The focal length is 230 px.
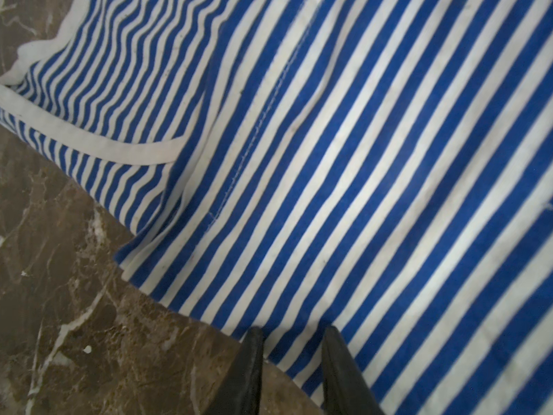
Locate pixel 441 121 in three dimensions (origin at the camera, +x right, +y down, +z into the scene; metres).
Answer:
(0.060, -0.029, 0.080)

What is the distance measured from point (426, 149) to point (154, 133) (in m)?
0.129

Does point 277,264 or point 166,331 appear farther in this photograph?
point 166,331

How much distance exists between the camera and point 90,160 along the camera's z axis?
0.466 ft

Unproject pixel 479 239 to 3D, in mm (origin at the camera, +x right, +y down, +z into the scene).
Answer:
(70, 10, 75)

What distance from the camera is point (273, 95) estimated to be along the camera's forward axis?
0.101 m

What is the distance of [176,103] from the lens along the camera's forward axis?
0.124 metres

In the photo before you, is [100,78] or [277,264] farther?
[100,78]

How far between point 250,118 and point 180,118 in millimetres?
41

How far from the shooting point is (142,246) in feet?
0.407

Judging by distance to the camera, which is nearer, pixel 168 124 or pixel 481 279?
pixel 481 279

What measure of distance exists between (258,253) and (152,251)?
0.185ft

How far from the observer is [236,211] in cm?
11.0

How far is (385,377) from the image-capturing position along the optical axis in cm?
8.7

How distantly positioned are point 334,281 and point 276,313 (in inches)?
1.18

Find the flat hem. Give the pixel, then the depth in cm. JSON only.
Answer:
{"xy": [287, 351], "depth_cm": 10.3}

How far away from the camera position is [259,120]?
104 millimetres

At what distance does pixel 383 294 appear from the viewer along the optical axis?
0.290 feet
